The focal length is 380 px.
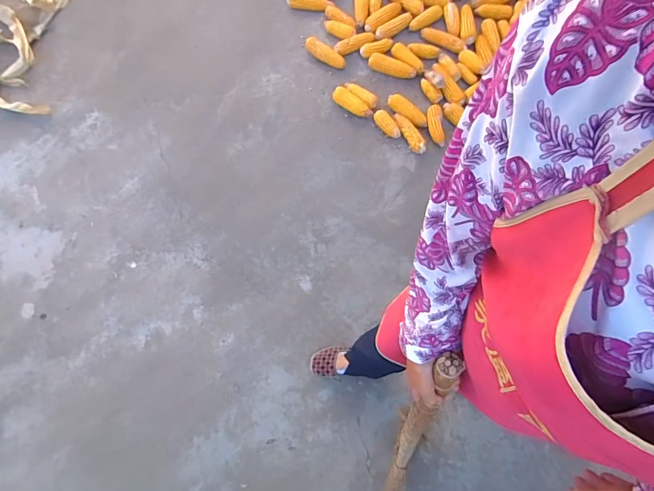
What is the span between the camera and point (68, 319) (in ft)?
4.182

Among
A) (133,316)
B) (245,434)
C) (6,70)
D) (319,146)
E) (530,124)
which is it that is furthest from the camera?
(6,70)

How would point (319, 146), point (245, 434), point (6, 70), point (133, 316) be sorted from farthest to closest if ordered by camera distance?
1. point (6, 70)
2. point (319, 146)
3. point (133, 316)
4. point (245, 434)

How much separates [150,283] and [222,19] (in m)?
1.205

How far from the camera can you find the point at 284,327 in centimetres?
124.3

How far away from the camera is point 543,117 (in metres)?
0.213

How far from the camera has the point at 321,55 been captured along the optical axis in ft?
5.417

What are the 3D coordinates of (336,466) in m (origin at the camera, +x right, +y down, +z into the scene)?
(0.027, 0.648, 1.105)

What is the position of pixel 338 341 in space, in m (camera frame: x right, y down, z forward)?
(0.038, 0.312, 1.223)

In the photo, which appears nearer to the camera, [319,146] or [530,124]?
[530,124]

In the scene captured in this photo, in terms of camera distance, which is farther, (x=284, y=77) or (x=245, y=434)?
(x=284, y=77)

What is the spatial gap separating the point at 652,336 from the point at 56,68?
2120mm

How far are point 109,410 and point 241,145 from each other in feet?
3.371

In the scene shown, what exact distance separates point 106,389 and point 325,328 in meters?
0.724

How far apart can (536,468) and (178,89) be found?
1.900 m

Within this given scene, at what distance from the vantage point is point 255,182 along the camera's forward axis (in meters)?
1.438

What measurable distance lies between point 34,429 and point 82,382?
181 mm

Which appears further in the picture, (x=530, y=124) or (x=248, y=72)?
(x=248, y=72)

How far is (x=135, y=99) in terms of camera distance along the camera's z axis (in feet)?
5.165

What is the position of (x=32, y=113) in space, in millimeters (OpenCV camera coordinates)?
(-1219, -544, 1560)

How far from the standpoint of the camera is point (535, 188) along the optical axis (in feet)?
0.771

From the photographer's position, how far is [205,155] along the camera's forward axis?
4.801 ft

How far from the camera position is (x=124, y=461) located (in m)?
1.127
